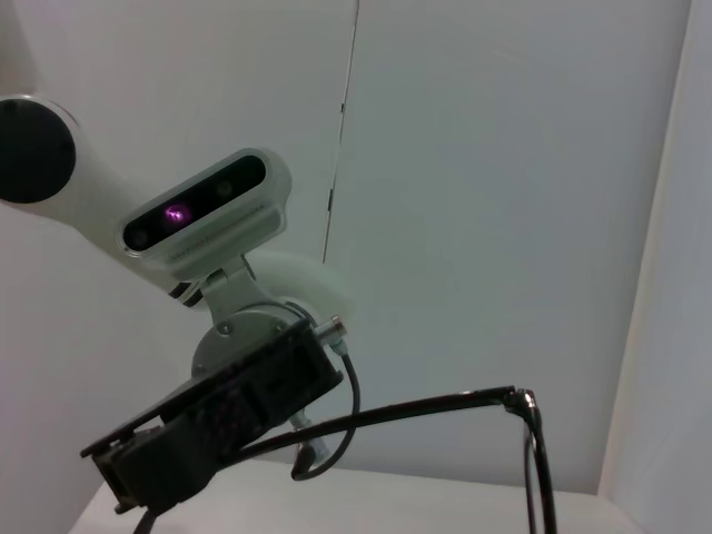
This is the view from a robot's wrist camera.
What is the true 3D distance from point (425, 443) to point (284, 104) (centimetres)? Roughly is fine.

My estimate is 46 cm.

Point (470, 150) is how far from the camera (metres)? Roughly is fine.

Estimated at 0.82 m.

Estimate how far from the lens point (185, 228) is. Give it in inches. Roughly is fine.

Looks like 14 in.

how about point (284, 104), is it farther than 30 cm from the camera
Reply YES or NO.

YES

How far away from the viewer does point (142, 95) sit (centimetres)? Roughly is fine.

Point (142, 95) sits about 76 cm away.

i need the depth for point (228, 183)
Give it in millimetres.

I'd say 357 mm.

